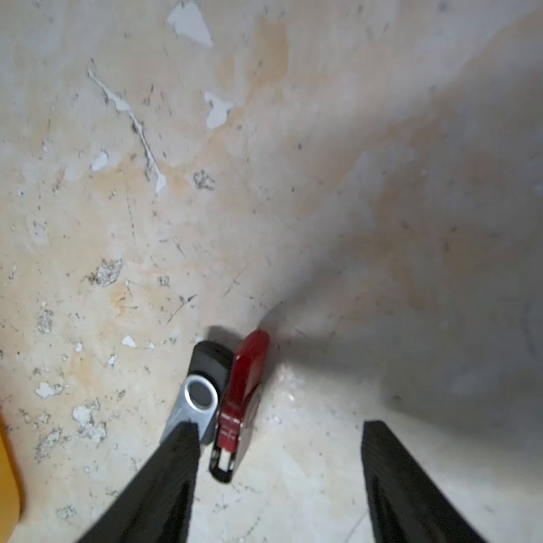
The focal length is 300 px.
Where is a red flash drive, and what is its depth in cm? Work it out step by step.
Position in the image: (240, 402)
Edge pixels: (221, 481), (258, 329)
Span in pixels = sqrt((258 - 221)^2 + (481 - 329)^2) = 156 px
Actual span ≈ 5.7 cm
Distance from the camera = focal length * actual span / span in pixels = 300 * 5.7 / 156 = 11.0 cm
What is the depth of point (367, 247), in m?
0.099
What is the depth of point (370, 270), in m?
0.100
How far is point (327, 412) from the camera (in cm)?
11.3
